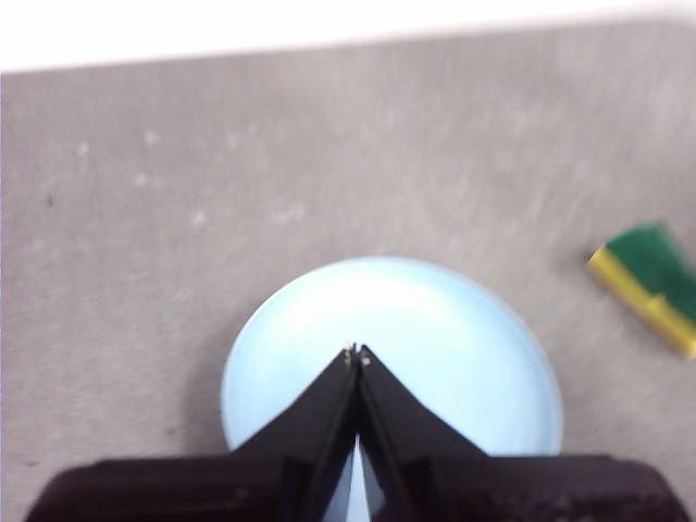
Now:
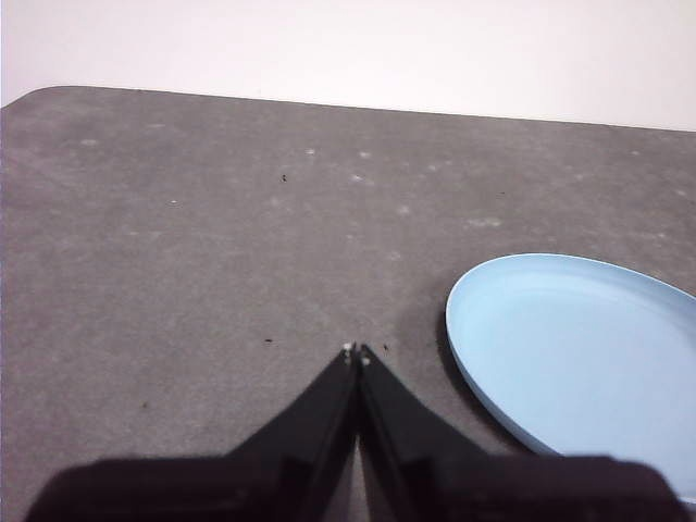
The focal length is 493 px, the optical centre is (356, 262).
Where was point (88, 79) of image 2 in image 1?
out of view
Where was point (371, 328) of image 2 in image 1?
[154, 410]
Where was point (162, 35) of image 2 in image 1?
out of view
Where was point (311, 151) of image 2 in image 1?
[85, 148]
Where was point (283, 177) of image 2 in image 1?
[49, 201]
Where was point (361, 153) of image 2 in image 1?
[148, 138]
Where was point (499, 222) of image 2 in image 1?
[304, 209]
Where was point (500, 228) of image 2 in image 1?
[305, 219]
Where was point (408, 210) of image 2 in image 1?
[203, 216]
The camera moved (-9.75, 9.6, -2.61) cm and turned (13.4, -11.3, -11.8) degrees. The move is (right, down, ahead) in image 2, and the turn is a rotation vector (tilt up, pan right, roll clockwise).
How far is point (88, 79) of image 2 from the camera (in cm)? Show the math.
In image 1: out of view, so can't triangulate
Estimated depth ≈ 69.2 cm
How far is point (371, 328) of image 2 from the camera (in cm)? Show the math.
In image 1: (154, 410)
Lens distortion: small
Corrected for the turn = (154, 410) rotated by (-13.4, 11.3, 11.8) degrees = (209, 494)
Shift in y = 494 − 328 = 166 px
Pixels from centre = 494 − 262 = 232 px
Depth = (focal length × move down − pixels from centre × move ahead) / shift = (493 × 9.6 − 232 × (-2.61)) / 166 = (4732.8 − (-605.52)) / 166 = 5338.32 / 166 = 32.2 cm
